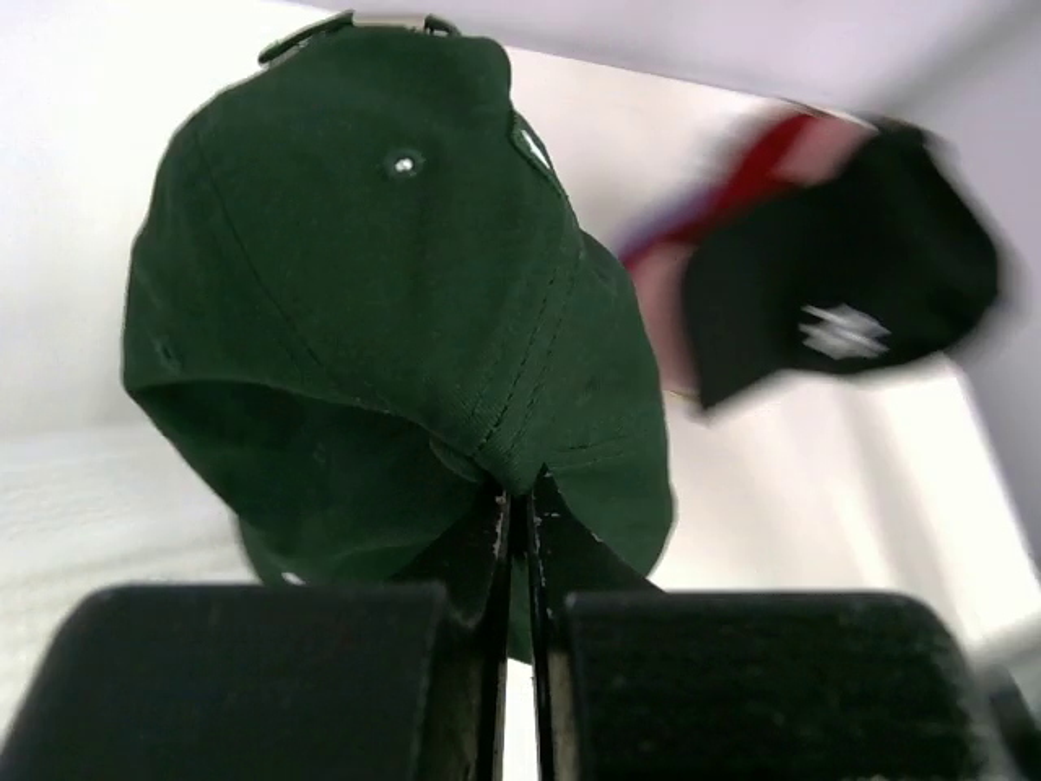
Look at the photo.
<question>Panning a tight window horizontally from the black hat toward the green cap at pixel (381, 326): is that a pan to the right or left?</question>
<answer>left</answer>
<question>If the black hat is going to bump into the green cap at pixel (381, 326) by moving sideways, it has to move which way in the picture, left or right?</question>
<answer>left</answer>
<question>If they were matching objects, which would take up more pixels in this wrist-camera shot, the black hat or the green cap at pixel (381, 326)?</question>
<answer>the green cap</answer>
<question>Which wording, farther from or closer to, turns 'the green cap at pixel (381, 326) is ___ the lens than the black hat' into an incorrect statement?</question>
<answer>farther from</answer>
